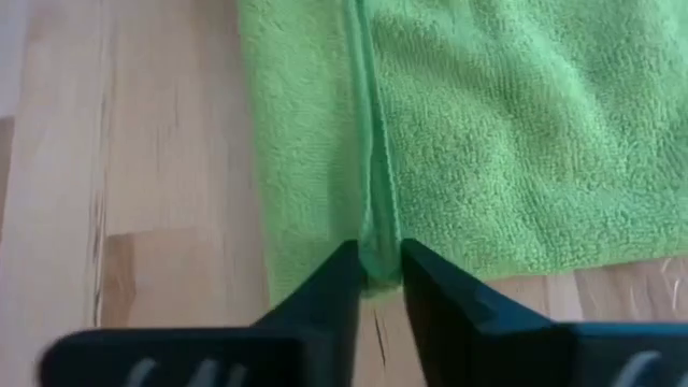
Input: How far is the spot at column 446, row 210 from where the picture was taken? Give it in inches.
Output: roughly 5.0 in
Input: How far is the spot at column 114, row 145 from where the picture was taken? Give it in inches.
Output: roughly 5.7 in
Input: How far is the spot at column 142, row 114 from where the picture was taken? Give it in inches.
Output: roughly 5.8 in
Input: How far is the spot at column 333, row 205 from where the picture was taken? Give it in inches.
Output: roughly 5.2 in
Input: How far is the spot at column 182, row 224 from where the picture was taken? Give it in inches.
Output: roughly 5.4 in
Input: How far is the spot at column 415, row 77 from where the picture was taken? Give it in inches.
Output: roughly 5.5 in
